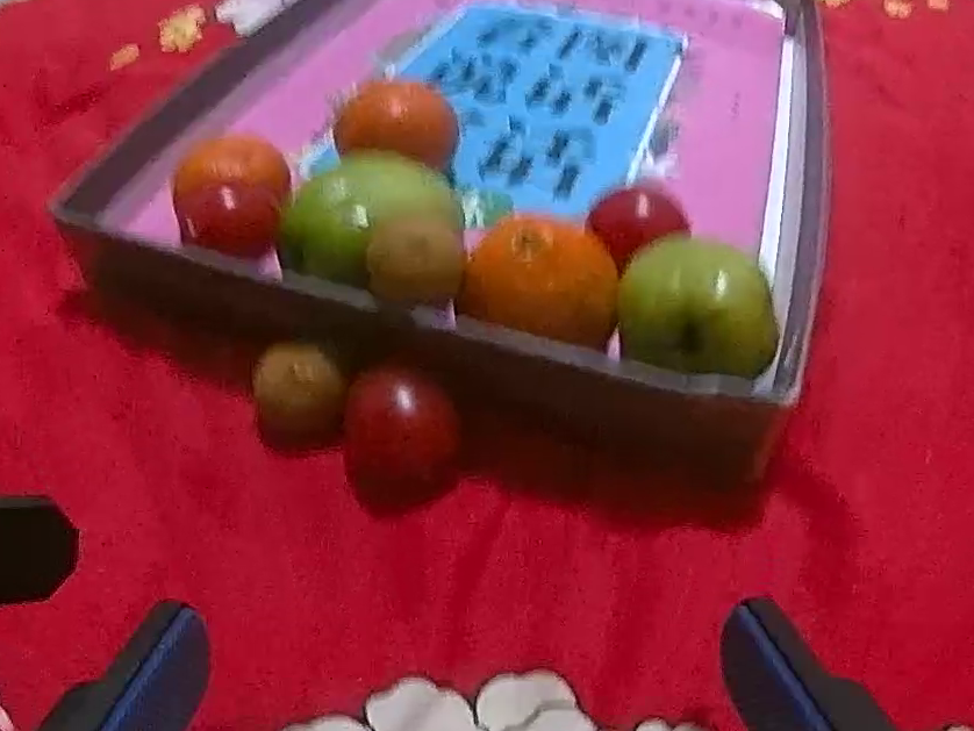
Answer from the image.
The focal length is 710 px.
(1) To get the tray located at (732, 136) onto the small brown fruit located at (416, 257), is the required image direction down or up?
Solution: down
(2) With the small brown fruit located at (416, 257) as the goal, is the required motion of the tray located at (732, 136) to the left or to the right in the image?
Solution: left
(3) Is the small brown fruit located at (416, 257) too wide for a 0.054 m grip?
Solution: no
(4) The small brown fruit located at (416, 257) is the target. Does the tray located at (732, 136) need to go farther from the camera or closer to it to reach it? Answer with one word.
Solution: closer
